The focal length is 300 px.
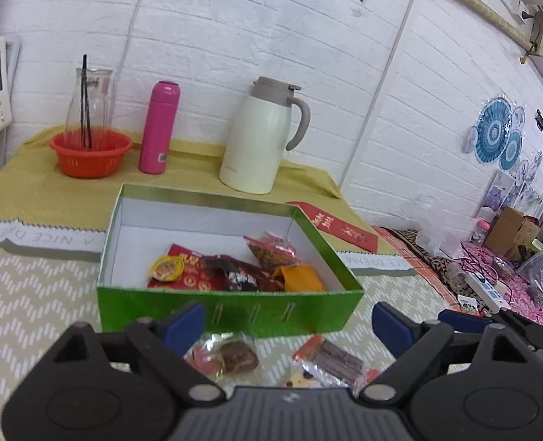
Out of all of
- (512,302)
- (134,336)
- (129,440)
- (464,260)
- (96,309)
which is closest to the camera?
(129,440)

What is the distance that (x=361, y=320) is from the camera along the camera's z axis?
38.1cm

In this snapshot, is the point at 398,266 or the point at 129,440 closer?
the point at 129,440

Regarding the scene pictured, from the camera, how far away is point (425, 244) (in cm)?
89.4

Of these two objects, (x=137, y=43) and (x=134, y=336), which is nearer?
(x=134, y=336)

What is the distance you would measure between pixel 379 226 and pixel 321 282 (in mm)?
721

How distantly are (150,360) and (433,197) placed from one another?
1.20 metres

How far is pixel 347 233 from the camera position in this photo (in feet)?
2.05

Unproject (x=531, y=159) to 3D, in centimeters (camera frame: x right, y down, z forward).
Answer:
(146.0, -37.3, 118.7)

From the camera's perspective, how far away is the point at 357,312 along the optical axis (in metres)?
0.39

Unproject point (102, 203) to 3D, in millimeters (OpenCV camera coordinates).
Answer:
(-282, -31, 441)

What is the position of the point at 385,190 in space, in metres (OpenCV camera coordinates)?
(0.387, -0.104, 0.959)

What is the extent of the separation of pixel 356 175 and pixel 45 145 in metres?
0.87

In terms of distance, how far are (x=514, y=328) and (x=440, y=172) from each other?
0.97 meters

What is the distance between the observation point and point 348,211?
77.2 cm

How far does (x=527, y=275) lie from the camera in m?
0.96

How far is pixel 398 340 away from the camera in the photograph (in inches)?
4.17

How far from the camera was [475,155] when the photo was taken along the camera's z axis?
1.02m

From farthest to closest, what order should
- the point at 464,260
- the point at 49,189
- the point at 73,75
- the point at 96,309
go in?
1. the point at 464,260
2. the point at 73,75
3. the point at 49,189
4. the point at 96,309

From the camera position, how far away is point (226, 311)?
264 mm

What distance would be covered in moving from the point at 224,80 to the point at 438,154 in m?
0.78

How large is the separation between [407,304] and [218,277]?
0.31 meters

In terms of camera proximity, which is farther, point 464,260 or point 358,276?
point 464,260
